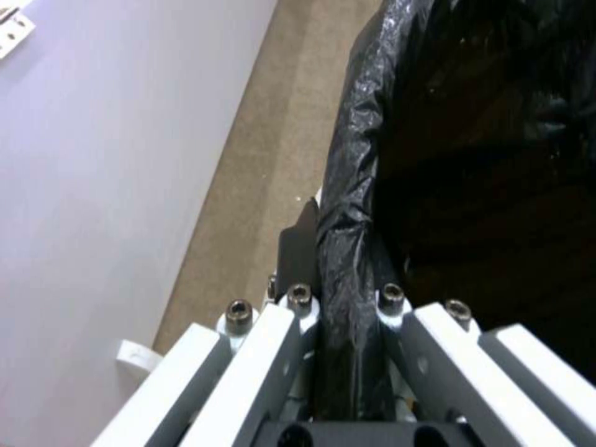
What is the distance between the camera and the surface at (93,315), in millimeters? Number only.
394
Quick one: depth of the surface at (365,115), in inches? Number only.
4.7
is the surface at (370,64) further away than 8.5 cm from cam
Yes
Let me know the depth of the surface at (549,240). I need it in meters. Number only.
0.200
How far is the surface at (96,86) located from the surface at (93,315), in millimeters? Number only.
218
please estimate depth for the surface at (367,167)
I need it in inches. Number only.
4.4
